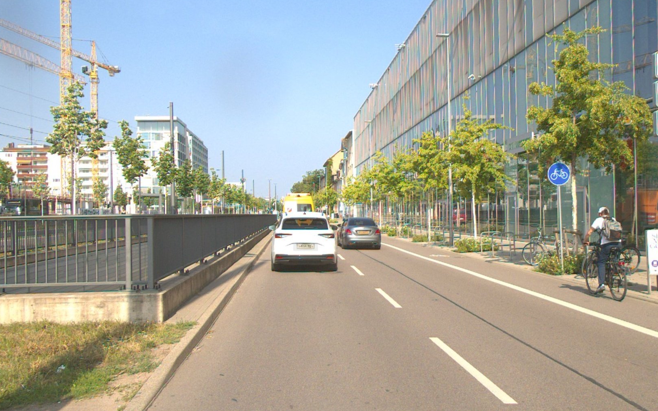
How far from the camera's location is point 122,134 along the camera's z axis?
3721 cm

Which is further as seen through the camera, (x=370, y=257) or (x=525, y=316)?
(x=370, y=257)

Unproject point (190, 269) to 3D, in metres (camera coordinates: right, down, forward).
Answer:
(-2.53, 1.11, 12.02)

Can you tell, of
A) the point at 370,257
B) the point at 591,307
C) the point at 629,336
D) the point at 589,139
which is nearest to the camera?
the point at 629,336

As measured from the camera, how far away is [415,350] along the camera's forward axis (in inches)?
314

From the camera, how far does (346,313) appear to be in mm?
11117

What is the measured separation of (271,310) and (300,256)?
5414 millimetres

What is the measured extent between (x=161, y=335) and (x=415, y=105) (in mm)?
52908

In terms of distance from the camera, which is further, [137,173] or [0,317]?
[137,173]

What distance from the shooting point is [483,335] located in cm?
912

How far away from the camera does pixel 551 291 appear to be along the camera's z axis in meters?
14.6

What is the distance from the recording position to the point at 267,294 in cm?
1402

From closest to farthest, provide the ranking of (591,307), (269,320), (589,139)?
(269,320) → (591,307) → (589,139)

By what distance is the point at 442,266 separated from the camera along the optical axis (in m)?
21.9

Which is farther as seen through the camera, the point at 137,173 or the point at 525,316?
the point at 137,173

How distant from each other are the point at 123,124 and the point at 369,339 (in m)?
31.3

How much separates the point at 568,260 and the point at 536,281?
1727 mm

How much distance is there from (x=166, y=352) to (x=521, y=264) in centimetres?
1659

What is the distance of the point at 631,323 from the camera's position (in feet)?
33.4

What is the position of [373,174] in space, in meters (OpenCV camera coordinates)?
(4.01, -2.66, 58.48)

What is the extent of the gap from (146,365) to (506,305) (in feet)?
24.5

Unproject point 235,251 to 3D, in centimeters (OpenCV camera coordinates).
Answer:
(-297, 138, 2083)

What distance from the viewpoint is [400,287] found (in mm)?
15241
